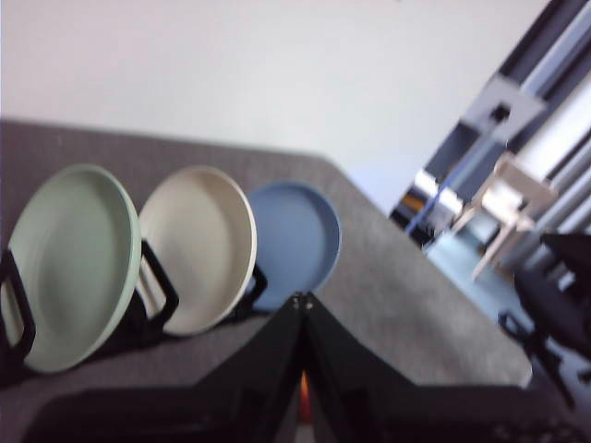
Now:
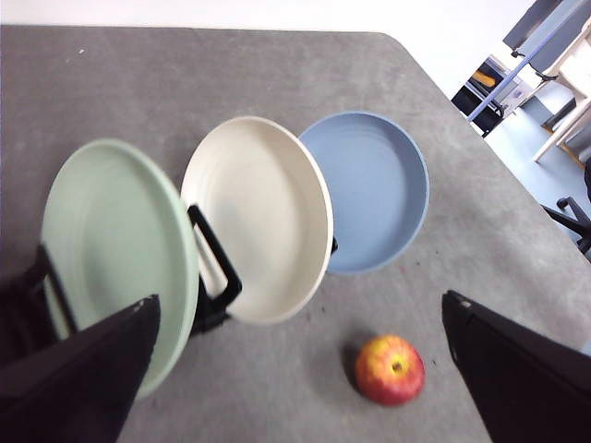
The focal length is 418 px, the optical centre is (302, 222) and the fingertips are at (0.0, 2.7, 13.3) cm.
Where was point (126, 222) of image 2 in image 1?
[84, 235]
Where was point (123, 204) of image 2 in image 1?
[83, 221]
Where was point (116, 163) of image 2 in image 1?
[83, 187]
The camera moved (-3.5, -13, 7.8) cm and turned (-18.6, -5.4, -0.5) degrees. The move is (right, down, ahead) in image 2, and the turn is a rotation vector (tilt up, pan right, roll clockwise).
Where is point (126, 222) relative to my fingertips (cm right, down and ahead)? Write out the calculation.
In image 1: (84, 235)
Lens distortion: small
Corrected for the turn = (84, 235) rotated by (18.6, 5.4, 0.5) degrees = (124, 96)
Shift in y = 96 − 222 = -126 px
Pixels from centre = 96 − 222 = -126 px
Depth = (focal length × move down − pixels from centre × move ahead) ÷ shift = (418 × (-13) − (-126) × 7.8) ÷ (-126) = (-5434 − (-982.8)) ÷ (-126) = -4451.2 ÷ (-126) = 35.3 cm
Right of the camera ≈ -14.7 cm
Down from the camera ≈ 0.1 cm
Offset = (right, down, depth) − fingertips = (-14.7, 0.1, 35.3) − (0.0, 2.7, 13.3) = (-14.7, -2.6, 22.0) cm
Would the fingertips close on that exact spot? no
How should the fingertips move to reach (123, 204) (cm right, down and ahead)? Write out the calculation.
In image 1: (83, 221)
Lens distortion: small
Corrected for the turn = (83, 221) rotated by (18.6, 5.4, 0.5) degrees = (121, 82)
Shift in y = 82 − 204 = -122 px
Pixels from centre = 82 − 222 = -140 px
Depth = (focal length × move down − pixels from centre × move ahead) ÷ shift = (418 × (-13) − (-140) × 7.8) ÷ (-122) = (-5434 − (-1092)) ÷ (-122) = -4342 ÷ (-122) = 35.6 cm
Right of the camera = (x − centre x) × depth ÷ focal length = (123 − 302) × 35.6 ÷ 418 = -15.2 cm
Down from the camera = (y − centre y) × depth ÷ focal length = (204 − 222) × 35.6 ÷ 418 = -1.5 cm
Offset = (right, down, depth) − fingertips = (-15.2, -1.5, 35.6) − (0.0, 2.7, 13.3) = (-15.2, -4.2, 22.3) cm
Would the fingertips close on that exact spot? no
